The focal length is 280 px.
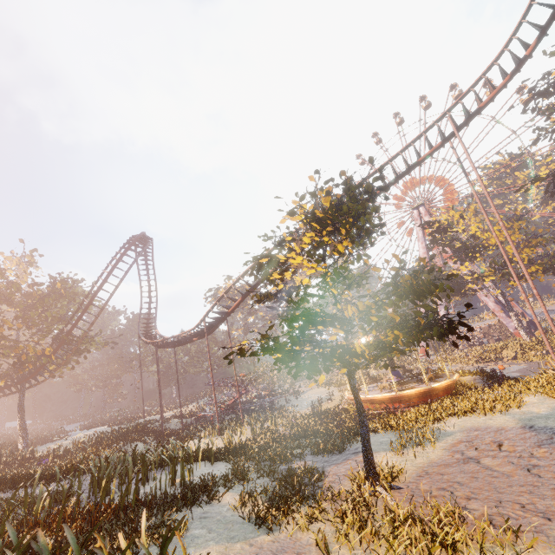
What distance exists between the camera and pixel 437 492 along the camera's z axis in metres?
6.10

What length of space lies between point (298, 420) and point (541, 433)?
15.8 metres

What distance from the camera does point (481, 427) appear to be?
9.17 metres

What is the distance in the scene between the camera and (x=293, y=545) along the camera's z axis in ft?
15.8

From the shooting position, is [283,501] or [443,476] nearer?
[283,501]

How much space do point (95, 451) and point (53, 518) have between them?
50.8 ft

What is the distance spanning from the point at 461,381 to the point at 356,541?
1843 centimetres

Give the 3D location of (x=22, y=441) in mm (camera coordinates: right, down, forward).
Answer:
(-25423, 16415, 27719)

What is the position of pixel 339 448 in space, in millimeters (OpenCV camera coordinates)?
(2187, 6042, 9789)

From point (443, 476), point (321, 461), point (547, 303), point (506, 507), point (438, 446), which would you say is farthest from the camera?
point (547, 303)

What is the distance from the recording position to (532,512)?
4.86 meters

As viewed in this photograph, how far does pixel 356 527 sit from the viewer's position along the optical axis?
15.4 feet

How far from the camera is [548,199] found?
5556 centimetres

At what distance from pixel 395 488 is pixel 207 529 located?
14.0 ft

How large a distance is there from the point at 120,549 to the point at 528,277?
19.3 meters

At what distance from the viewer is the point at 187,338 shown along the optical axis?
28.6 metres

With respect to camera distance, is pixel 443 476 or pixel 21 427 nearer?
pixel 443 476

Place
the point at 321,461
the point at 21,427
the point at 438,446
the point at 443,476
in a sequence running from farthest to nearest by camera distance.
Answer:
the point at 21,427
the point at 321,461
the point at 438,446
the point at 443,476

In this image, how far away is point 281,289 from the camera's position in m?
8.96

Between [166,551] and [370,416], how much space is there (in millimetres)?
16406

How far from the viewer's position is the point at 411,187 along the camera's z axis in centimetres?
5731

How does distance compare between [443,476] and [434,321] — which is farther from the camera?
[443,476]

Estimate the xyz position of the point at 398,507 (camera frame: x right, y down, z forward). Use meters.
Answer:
(2.49, 4.74, 5.71)
